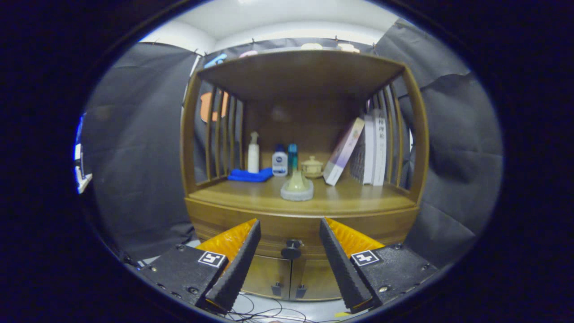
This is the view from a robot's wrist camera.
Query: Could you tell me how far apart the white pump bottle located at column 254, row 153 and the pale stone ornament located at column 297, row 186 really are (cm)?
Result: 31.5
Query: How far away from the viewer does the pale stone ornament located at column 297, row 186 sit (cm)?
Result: 30.2
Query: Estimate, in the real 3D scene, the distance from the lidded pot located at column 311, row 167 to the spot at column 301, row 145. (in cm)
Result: 12.8
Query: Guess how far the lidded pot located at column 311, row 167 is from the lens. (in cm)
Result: 49.8
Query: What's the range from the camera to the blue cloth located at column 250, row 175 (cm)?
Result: 46.8
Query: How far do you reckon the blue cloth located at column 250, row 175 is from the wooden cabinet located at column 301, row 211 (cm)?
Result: 27.6
